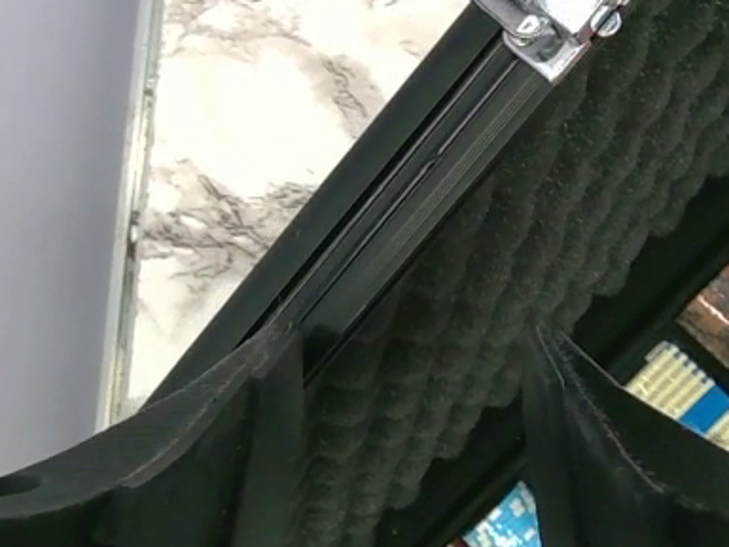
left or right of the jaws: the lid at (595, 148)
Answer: Right, as far as I can tell.
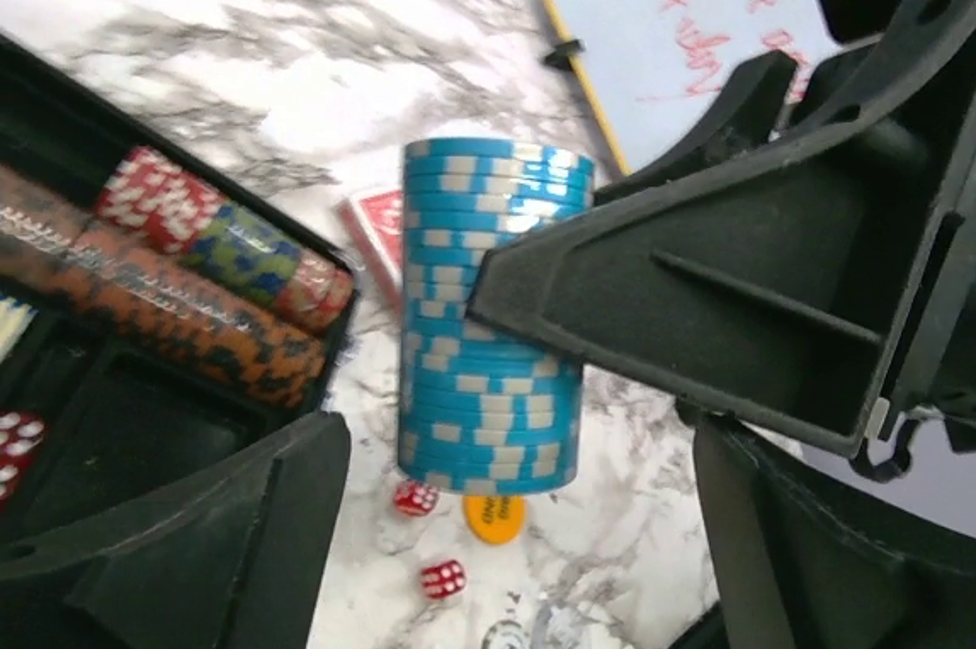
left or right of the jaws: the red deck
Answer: Left, as far as I can tell.
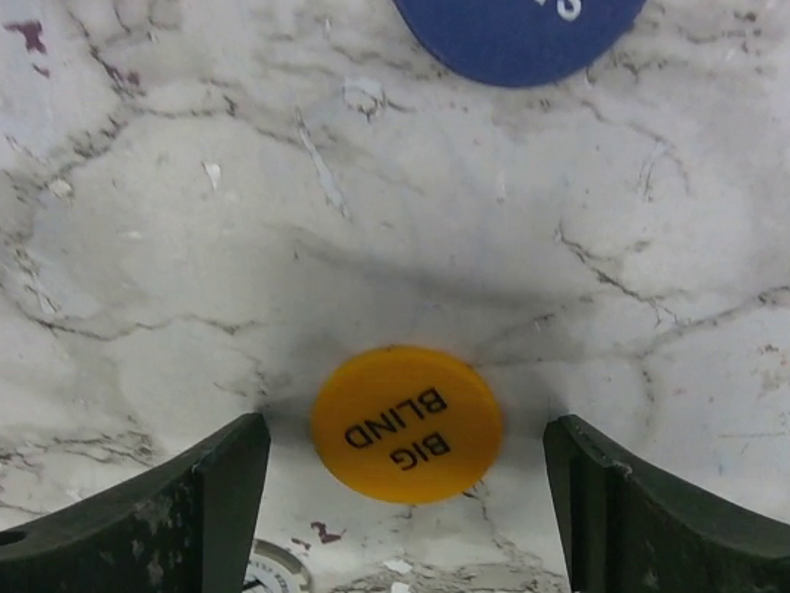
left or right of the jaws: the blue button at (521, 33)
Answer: Right, as far as I can tell.
